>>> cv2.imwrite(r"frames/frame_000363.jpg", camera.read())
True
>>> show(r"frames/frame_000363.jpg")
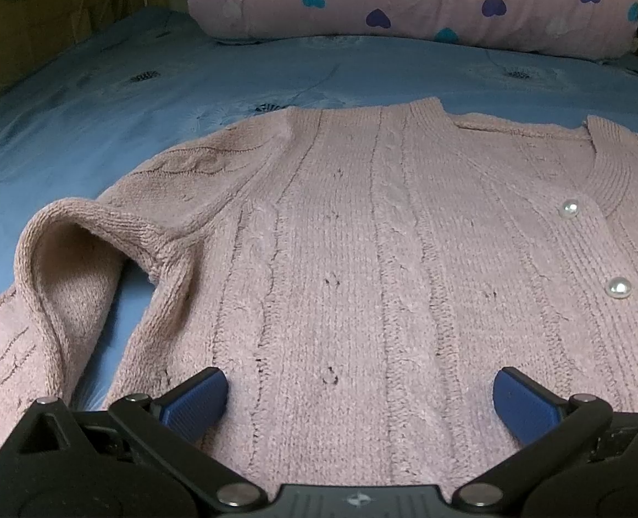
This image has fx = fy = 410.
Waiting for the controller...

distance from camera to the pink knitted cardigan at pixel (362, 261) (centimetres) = 20
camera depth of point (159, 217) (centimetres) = 22
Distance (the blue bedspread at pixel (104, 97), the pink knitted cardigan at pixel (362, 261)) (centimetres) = 60
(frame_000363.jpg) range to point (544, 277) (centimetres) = 18
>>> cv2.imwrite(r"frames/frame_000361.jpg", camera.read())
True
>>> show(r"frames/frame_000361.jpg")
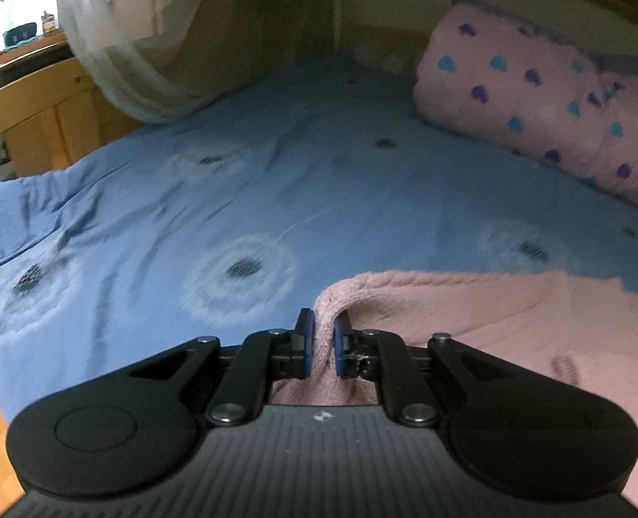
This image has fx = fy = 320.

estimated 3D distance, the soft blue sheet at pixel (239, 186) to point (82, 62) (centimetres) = 41
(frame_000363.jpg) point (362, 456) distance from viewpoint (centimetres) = 13
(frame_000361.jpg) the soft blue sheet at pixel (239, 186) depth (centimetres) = 50
